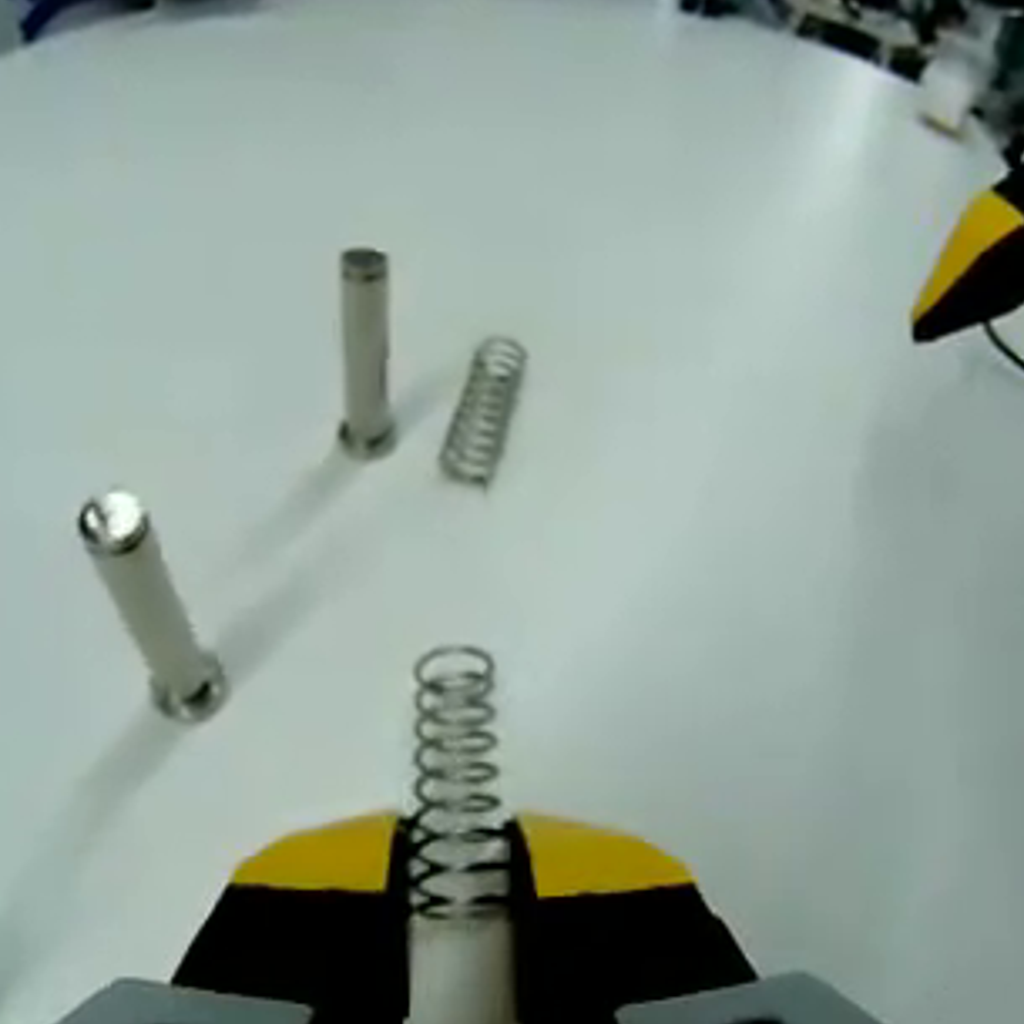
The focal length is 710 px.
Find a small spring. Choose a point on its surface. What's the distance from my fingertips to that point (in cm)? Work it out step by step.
Where the fingertips would meet: at (461, 817), depth ≈ 11.6 cm
Small spring: at (454, 827), depth ≈ 12.4 cm
Forward = object depth − fingertip depth = 12.4 − 11.6 = 0.8 cm
Right of the fingertips ≈ -0.1 cm
Down from the fingertips ≈ 0.6 cm
Straight-line distance = √(forward² + right² + down²) = √(0.8² + (-0.1)² + 0.6²) = 1.0 cm
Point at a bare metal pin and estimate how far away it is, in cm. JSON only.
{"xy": [119, 535], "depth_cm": 10.0}
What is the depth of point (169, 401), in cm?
20.8
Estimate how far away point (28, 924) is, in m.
0.10
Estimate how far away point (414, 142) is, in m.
0.38
